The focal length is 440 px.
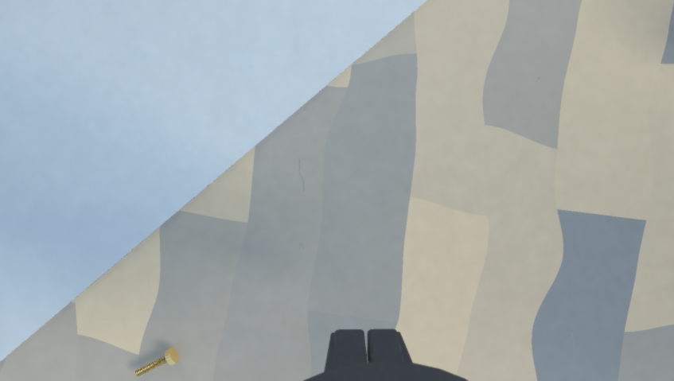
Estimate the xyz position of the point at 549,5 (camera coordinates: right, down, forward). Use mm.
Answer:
(94, -82, 195)

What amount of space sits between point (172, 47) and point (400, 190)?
4.74 inches

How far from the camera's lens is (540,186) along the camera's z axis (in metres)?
0.196

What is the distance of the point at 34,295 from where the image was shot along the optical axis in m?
0.200

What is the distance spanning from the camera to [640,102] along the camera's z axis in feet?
0.639

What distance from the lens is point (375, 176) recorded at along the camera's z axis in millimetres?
198

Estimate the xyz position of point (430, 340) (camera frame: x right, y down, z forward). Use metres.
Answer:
(0.042, 0.068, 0.199)

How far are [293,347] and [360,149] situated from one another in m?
0.095

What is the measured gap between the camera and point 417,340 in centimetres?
19.9

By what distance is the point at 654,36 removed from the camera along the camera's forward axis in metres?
0.194

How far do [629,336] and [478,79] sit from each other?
0.435ft

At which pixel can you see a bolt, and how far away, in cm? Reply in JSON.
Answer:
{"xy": [168, 358], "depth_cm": 19.4}

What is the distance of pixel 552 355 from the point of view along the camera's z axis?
0.649 ft

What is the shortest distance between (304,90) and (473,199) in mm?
90

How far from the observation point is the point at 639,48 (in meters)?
0.194
